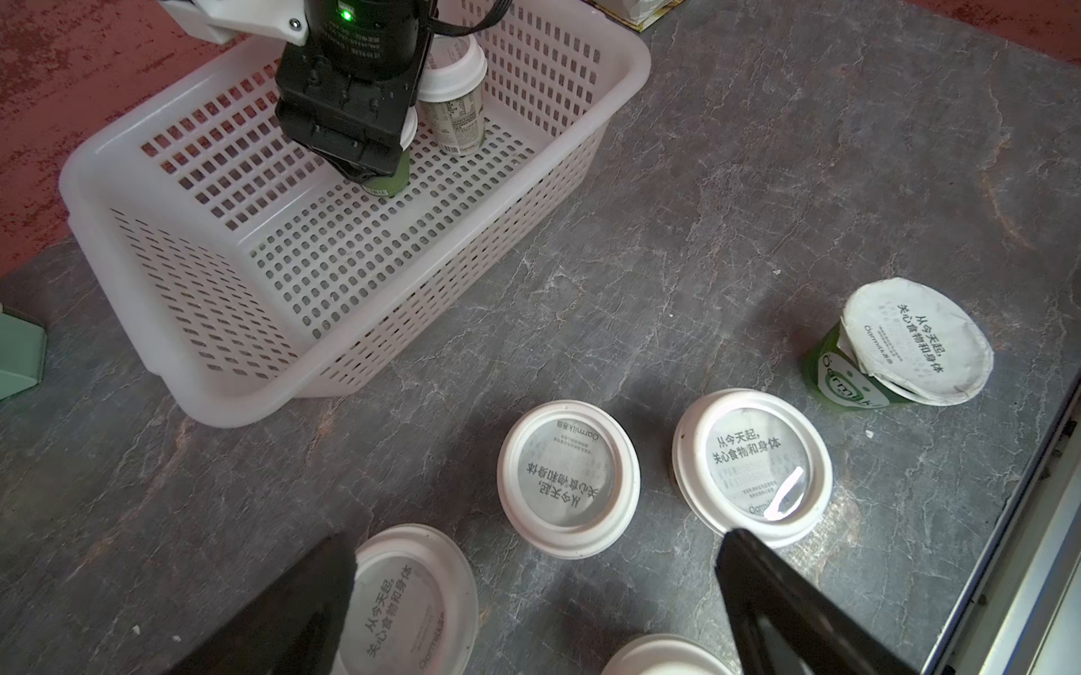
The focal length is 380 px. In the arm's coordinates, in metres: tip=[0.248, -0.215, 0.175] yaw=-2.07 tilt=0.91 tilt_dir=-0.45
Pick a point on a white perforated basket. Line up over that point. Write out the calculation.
White perforated basket: pixel (246, 404)
Going straight down, the gripper lands at: (550, 538)
Error right in the picture ≈ -0.143 m
Error up in the picture ≈ 0.055 m
Picture right, in the arm's axes = (cos(yaw), sin(yaw)) = (cos(-2.07), sin(-2.07)) = (-0.479, -0.878)
Picture up, in the arm's axes = (-sin(yaw), cos(yaw)) = (0.878, -0.479)
Move = error right × picture right + error up × picture up = -0.143 × (-0.479, -0.878) + 0.055 × (0.878, -0.479) = (0.117, 0.099) m
New position = tip + move = (0.248, -0.215) + (0.117, 0.099) = (0.365, -0.116) m
Length of the move = √(0.117² + 0.099²) = 0.153 m
Lined up to begin with (within 0.02 m)? 0.153 ≥ 0.02, so no
